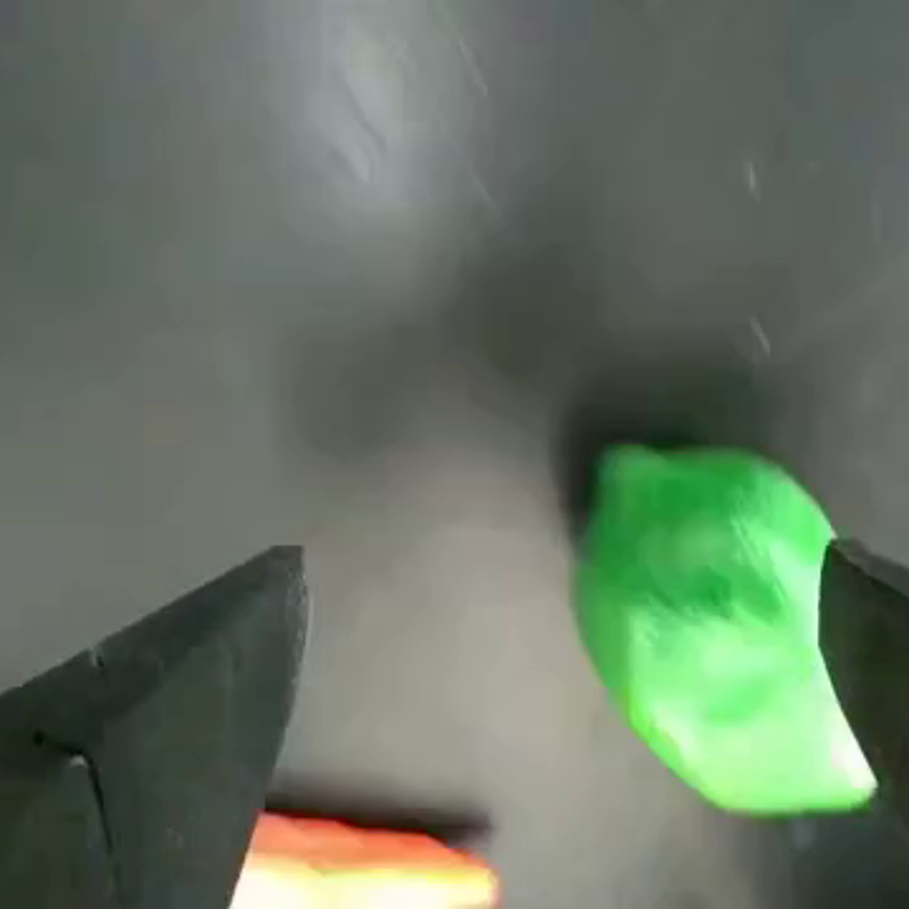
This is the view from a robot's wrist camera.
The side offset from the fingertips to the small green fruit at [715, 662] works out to 0.023 meters right.
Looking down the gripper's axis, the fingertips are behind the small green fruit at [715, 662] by 0.014 meters.
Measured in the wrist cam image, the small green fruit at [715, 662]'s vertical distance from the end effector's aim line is 0.022 meters down.
